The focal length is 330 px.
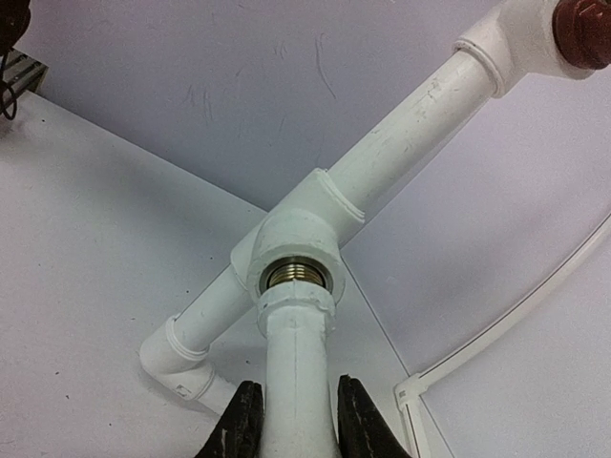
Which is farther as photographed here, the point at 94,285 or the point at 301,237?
the point at 94,285

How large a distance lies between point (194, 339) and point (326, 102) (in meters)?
0.49

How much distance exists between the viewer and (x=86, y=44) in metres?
0.36

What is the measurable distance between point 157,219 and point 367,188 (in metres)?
0.32

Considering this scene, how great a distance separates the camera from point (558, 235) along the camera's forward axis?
1.545 ft

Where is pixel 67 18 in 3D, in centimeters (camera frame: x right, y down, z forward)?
(-33.2, -30.3, 32.2)

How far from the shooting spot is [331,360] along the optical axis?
0.42m

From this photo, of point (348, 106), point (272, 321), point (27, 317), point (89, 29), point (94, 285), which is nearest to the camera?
point (272, 321)

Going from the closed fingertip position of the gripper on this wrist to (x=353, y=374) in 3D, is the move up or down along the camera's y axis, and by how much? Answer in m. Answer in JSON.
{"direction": "down", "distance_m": 0.155}

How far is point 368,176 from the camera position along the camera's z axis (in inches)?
5.49

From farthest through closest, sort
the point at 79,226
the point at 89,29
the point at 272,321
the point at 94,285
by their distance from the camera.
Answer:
the point at 89,29, the point at 79,226, the point at 94,285, the point at 272,321

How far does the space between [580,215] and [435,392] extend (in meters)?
0.43

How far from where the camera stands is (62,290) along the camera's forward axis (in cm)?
21.7

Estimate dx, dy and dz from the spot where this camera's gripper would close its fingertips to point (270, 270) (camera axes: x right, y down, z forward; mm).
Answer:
(-13, -35, 33)

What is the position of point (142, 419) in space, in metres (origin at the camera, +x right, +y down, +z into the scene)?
(-0.113, 0.137, 0.193)

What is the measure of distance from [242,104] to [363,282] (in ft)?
1.54

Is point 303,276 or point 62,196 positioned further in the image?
point 62,196

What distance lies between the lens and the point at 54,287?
21.3 centimetres

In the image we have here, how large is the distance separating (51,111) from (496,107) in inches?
35.49

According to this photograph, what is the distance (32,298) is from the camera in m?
0.19

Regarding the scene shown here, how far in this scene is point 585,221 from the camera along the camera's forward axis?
437 mm

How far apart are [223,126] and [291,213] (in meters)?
0.43

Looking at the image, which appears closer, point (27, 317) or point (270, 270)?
point (270, 270)

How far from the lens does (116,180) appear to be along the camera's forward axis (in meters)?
0.37

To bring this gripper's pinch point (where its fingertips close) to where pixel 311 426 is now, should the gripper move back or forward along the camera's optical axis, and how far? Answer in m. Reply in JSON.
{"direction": "back", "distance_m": 0.022}

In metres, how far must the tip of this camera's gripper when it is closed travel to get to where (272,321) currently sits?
0.03

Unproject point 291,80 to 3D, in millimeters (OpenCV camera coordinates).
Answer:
(-12, -248, 511)
